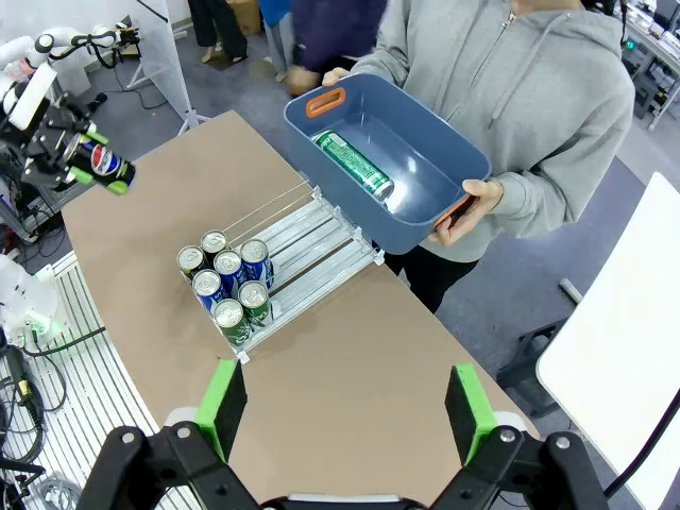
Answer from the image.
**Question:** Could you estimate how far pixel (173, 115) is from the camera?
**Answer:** It's roughly 227.1cm from the lens.

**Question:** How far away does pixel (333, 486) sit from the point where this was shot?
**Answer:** Somewhere near 62.7cm.

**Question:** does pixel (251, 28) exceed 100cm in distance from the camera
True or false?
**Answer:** true

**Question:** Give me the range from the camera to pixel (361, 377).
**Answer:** Roughly 73.0cm from the viewpoint.

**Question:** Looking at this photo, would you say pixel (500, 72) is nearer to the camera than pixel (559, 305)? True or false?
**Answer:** true

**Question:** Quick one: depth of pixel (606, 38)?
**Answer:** The depth is 39.7cm.

